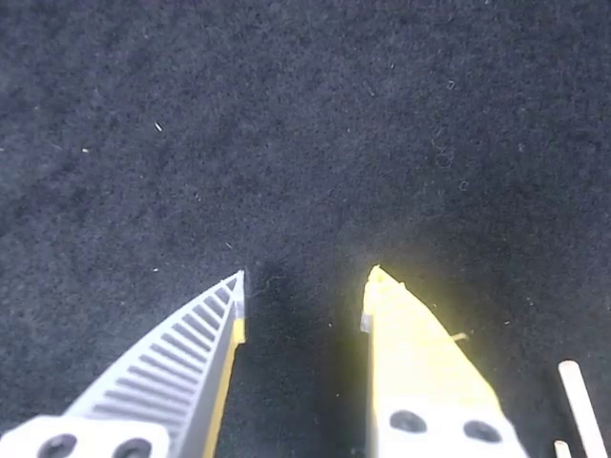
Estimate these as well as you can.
Between the surface at (209, 397) and the surface at (112, 91), the more distant from the lens is the surface at (112, 91).
Between the surface at (424, 438) and the surface at (495, 238), the more distant from the lens is the surface at (495, 238).
The distance from the camera to the surface at (352, 246) is 14 cm.
In this image, the depth of the surface at (17, 280) is roughly 13 cm.
In this image, the depth of the surface at (305, 433) is roughly 14 cm.
The distance separating the surface at (424, 438) and the surface at (495, 238) is roughly 9 cm.
